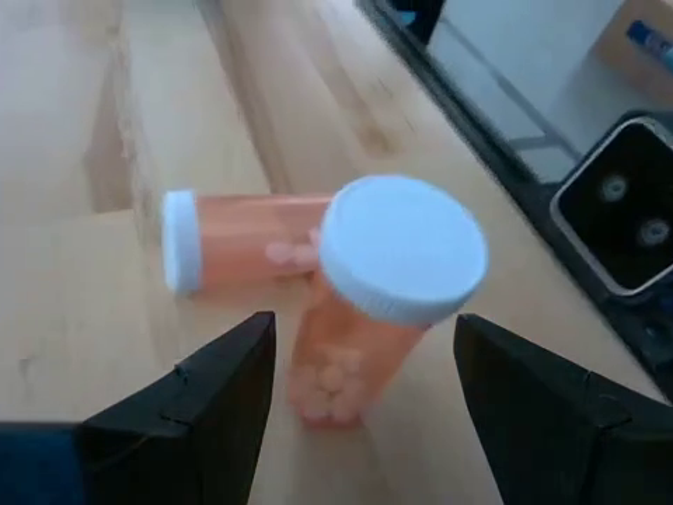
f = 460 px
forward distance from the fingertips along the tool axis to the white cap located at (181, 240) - 0.5 inches
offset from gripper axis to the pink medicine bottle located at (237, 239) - 1.4 inches to the left, then 0.7 inches up
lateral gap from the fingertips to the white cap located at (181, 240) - 1.9 inches to the left
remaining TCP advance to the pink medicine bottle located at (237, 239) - 0.7 inches
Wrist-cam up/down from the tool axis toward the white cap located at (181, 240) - up
